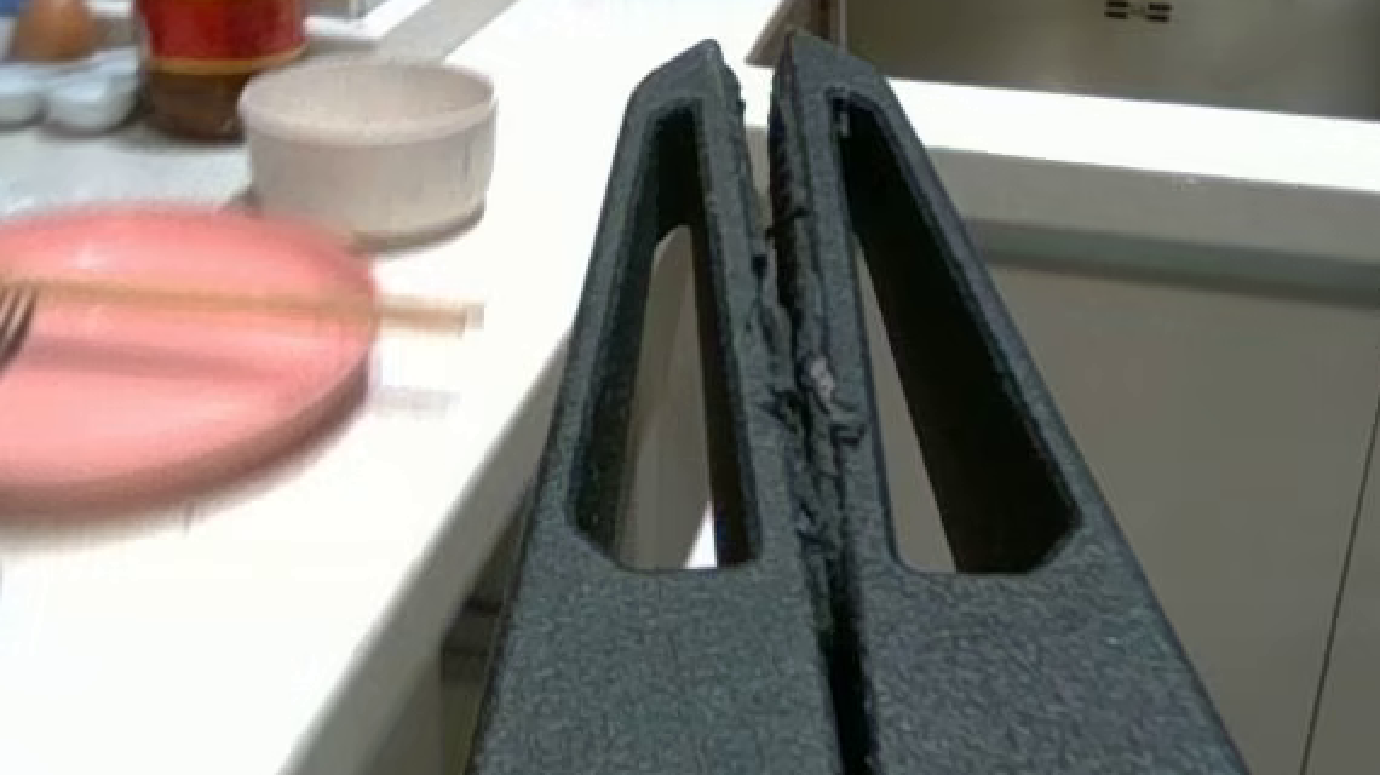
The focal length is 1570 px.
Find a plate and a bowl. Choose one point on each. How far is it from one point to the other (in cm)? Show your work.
Plate: pixel (78, 349), depth ≈ 57.6 cm
Bowl: pixel (369, 148), depth ≈ 67.1 cm
Offset across the image ≈ 11.9 cm
Depth offset = 67.1 − 57.6 = 9.5 cm
Total distance = √(offset across the image² + depth offset²) = √(11.9² + 9.5²) = 15.2 cm
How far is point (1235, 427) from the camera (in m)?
0.849
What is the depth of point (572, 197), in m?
0.746
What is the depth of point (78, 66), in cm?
85.5
